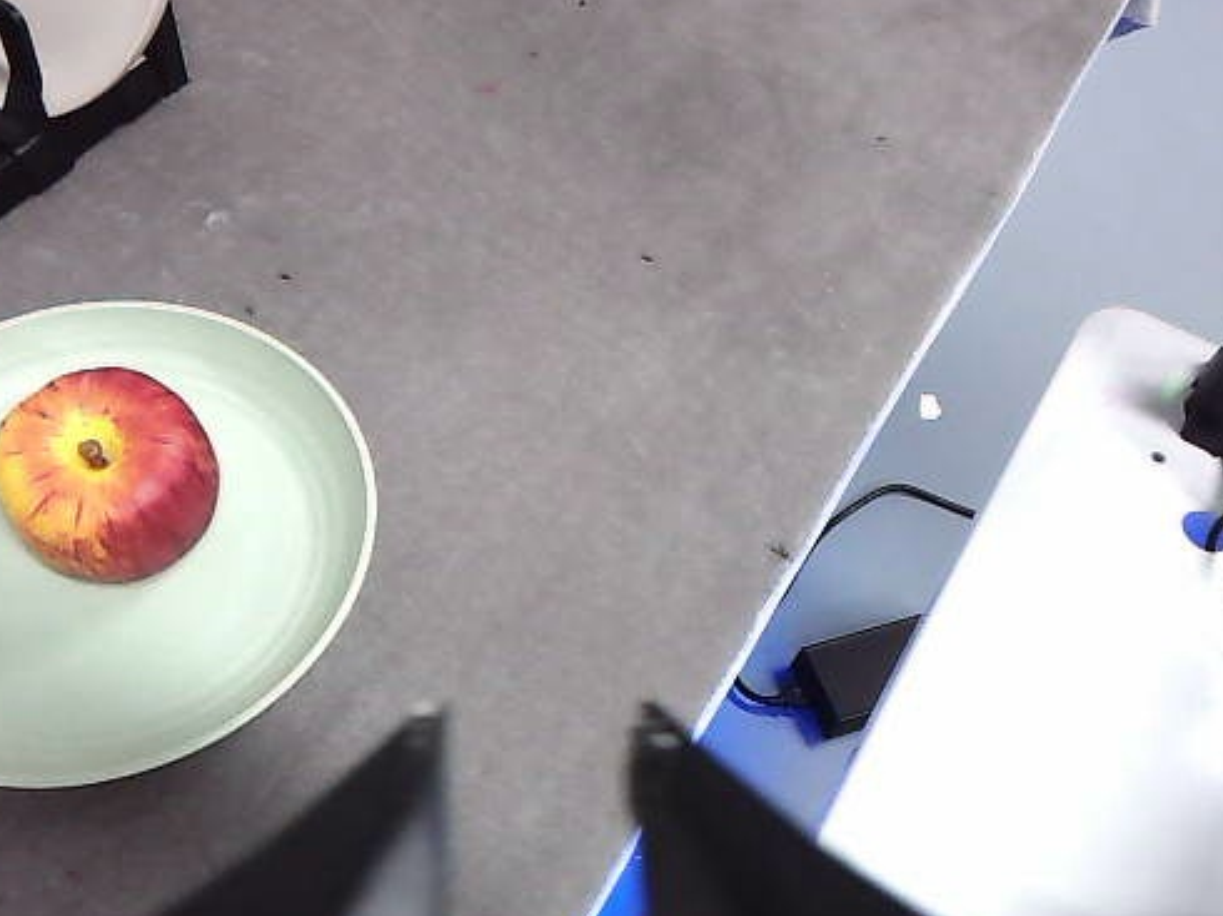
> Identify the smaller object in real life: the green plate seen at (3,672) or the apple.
the apple
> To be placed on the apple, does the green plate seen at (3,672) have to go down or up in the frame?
up
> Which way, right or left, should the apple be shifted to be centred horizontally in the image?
right
